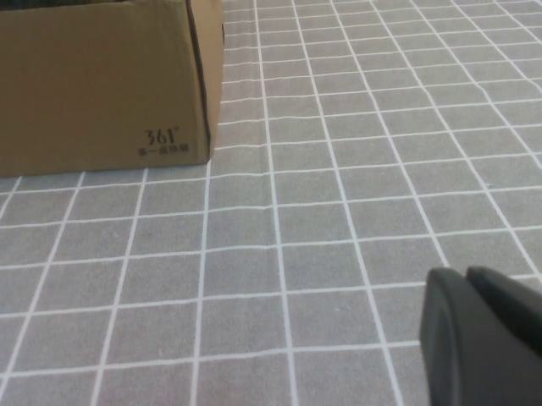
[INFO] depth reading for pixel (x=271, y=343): 26.3 cm
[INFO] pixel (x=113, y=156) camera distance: 38.4 cm
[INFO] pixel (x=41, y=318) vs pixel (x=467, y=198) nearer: pixel (x=41, y=318)
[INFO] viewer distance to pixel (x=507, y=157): 37.8 cm
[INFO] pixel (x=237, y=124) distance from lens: 43.4 cm
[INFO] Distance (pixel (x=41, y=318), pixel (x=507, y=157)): 33.1 cm
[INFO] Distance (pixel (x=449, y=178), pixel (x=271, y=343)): 18.5 cm
